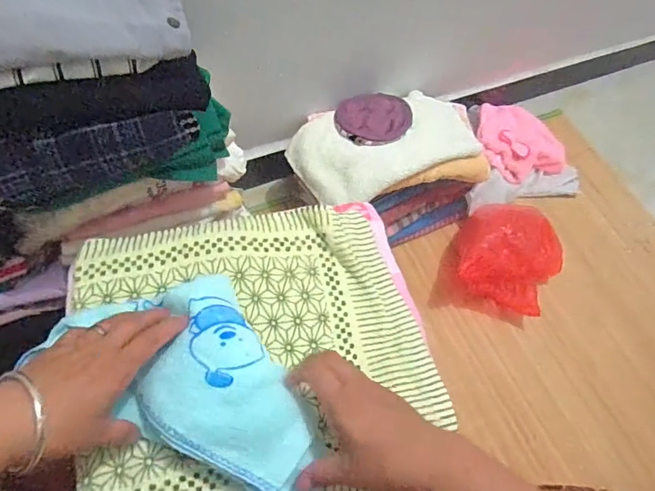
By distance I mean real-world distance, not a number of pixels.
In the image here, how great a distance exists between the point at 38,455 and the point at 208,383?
125mm

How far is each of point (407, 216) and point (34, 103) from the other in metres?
0.624

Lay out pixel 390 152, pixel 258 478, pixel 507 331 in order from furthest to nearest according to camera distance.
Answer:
pixel 507 331 > pixel 390 152 > pixel 258 478

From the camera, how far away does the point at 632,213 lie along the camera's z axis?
3.207 feet

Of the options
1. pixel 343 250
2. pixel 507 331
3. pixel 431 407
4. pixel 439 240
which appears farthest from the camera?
pixel 439 240

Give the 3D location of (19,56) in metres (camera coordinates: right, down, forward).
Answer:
(-0.273, -0.167, 0.387)

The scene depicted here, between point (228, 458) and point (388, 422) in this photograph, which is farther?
point (228, 458)

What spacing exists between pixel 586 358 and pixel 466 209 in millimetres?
361

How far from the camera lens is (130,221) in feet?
2.014

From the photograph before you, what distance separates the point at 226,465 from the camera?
365 millimetres

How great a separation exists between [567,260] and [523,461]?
400mm

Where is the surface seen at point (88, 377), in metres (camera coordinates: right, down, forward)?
(-0.180, 0.099, 0.330)

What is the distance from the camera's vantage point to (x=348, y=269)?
1.689ft

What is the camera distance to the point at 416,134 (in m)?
0.767

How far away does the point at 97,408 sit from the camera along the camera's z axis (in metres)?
0.333

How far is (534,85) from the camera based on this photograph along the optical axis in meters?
1.156

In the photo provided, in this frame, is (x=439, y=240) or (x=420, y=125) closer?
(x=420, y=125)

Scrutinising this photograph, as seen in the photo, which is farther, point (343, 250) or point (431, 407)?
point (343, 250)

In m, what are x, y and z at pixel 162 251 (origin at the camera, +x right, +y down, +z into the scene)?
(-0.182, 0.007, 0.483)

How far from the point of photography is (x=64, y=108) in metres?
0.425

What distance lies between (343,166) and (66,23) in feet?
1.463

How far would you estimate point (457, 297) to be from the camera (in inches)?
33.41

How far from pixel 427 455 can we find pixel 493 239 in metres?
0.548
